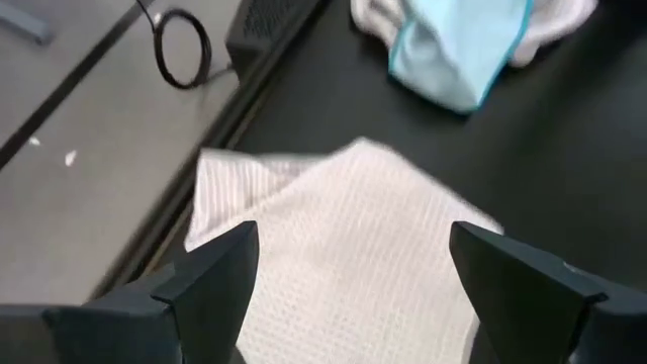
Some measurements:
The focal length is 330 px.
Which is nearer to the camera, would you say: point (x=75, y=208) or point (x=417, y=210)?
point (x=417, y=210)
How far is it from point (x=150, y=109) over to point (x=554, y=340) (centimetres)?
152
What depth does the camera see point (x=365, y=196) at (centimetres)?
31
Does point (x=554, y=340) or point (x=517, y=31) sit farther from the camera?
point (x=517, y=31)
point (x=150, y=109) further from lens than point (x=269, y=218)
yes
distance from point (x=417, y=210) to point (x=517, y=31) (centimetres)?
20
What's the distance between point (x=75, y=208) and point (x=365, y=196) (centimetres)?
130
